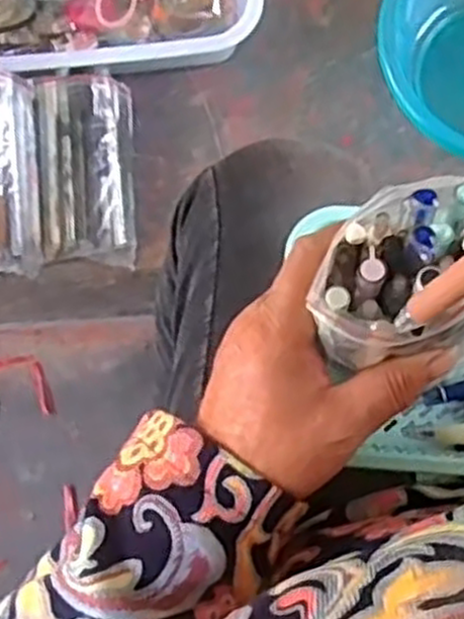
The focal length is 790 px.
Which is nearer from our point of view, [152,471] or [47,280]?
[152,471]

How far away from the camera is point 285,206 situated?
17.31 inches

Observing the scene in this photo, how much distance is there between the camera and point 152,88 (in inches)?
29.10

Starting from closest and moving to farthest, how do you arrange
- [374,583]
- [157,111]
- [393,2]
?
1. [374,583]
2. [393,2]
3. [157,111]

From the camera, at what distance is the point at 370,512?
35.7 cm

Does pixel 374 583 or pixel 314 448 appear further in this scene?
pixel 314 448

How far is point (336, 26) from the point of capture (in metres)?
0.745

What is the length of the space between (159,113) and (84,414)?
33.5cm

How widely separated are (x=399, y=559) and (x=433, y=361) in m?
0.097

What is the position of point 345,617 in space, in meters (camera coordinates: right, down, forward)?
(0.032, 0.087, 0.215)

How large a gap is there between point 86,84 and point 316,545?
49.2 cm

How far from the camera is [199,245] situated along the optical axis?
472 mm

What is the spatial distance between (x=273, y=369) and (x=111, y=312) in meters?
0.585

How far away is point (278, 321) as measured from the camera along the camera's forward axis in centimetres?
30.2

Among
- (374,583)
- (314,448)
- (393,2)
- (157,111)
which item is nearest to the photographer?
(374,583)

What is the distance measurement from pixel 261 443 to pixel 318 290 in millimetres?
63

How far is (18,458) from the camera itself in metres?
0.856

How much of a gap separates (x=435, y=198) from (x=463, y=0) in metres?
0.477

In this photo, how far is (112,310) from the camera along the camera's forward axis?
2.832 feet

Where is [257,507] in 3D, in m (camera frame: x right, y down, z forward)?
(0.010, 0.076, 0.298)

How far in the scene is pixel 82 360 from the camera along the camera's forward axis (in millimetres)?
871

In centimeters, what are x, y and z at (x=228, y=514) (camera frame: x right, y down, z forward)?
(-0.1, 7.8, 29.5)

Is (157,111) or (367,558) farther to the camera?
(157,111)
